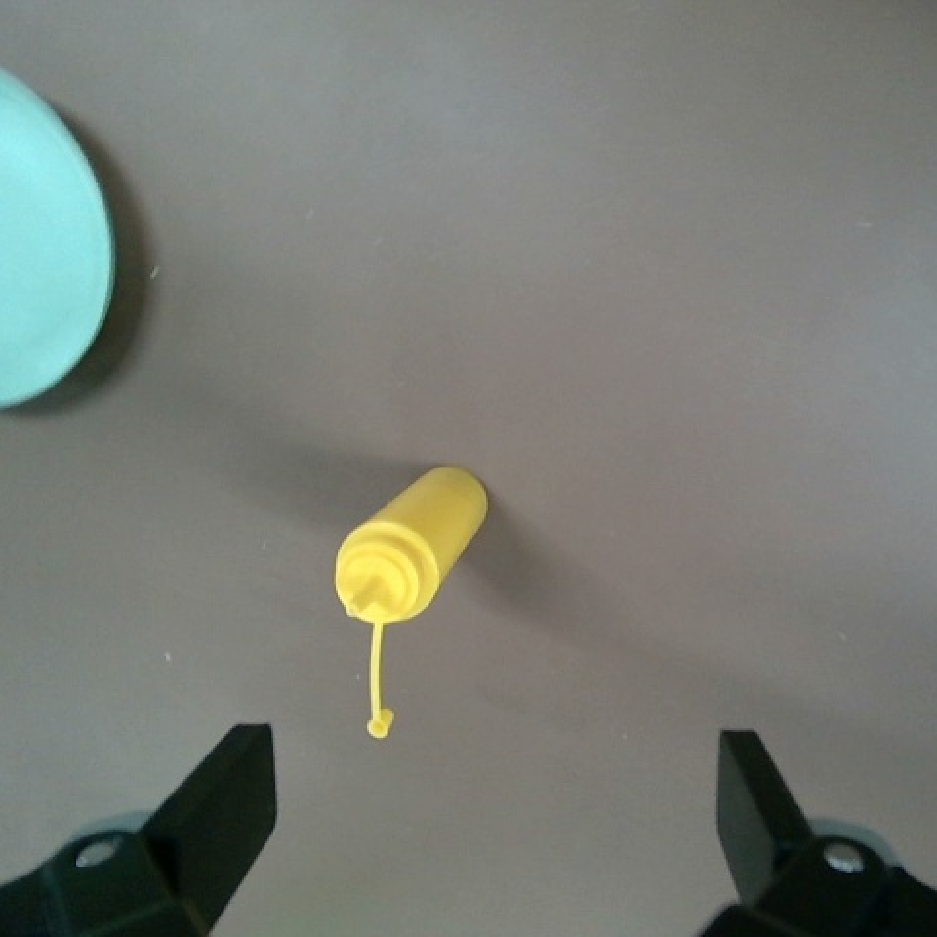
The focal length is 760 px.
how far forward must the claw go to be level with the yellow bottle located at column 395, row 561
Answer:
16.6 cm
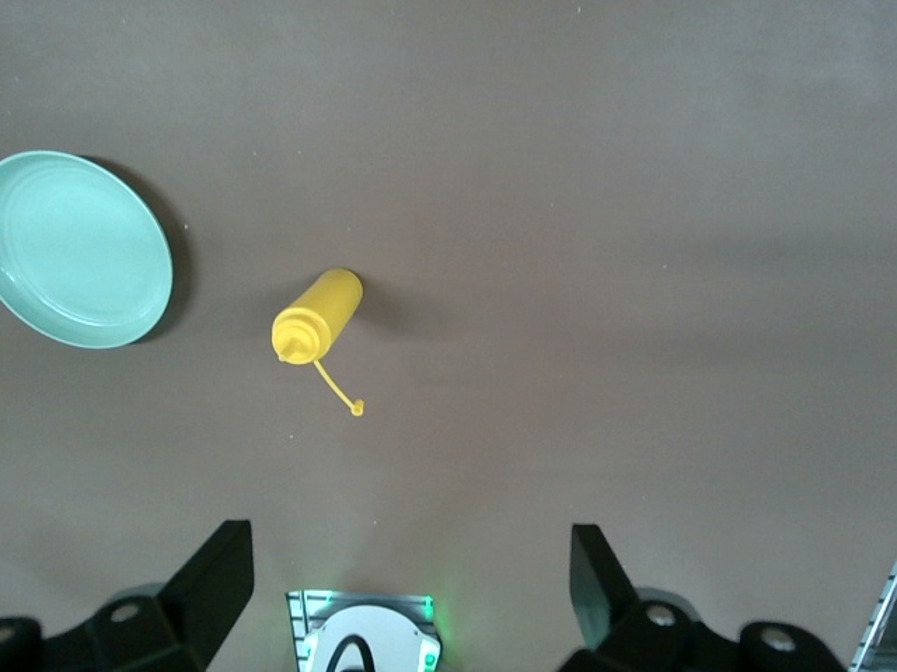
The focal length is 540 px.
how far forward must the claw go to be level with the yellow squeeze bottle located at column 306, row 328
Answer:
26.2 cm
